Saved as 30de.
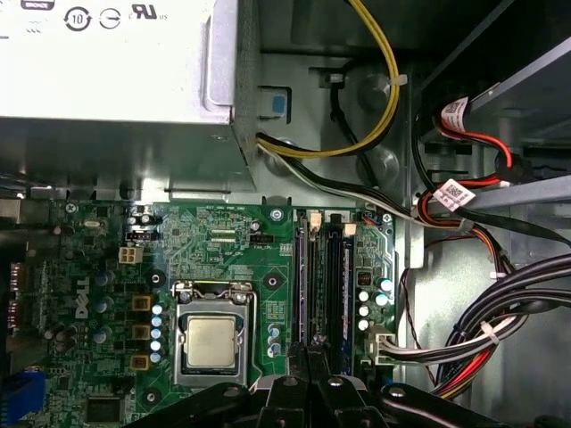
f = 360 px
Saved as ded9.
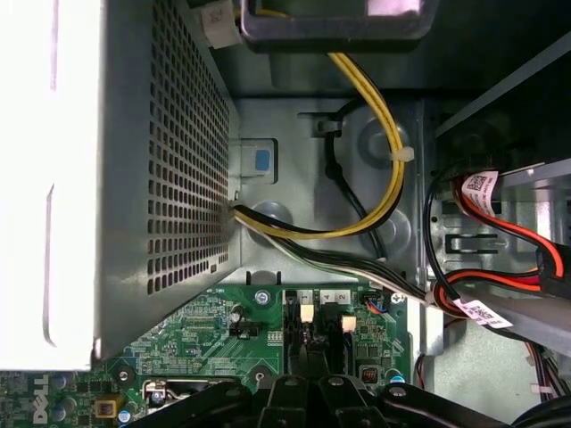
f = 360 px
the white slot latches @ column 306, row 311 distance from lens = 19 cm.
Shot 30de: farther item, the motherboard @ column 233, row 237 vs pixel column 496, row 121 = The motherboard @ column 233, row 237.
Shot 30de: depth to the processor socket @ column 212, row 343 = 22 cm.
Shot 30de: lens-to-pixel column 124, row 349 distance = 22 cm.
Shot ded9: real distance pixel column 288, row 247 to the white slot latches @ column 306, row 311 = 4 cm.
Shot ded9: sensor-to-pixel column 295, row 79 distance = 18 cm.
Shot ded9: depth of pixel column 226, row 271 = 16 cm.
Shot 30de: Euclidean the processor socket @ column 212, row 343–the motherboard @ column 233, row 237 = 7 cm.
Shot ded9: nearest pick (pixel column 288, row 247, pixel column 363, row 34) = Pixel column 363, row 34.
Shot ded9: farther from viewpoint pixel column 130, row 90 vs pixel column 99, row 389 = Pixel column 99, row 389.
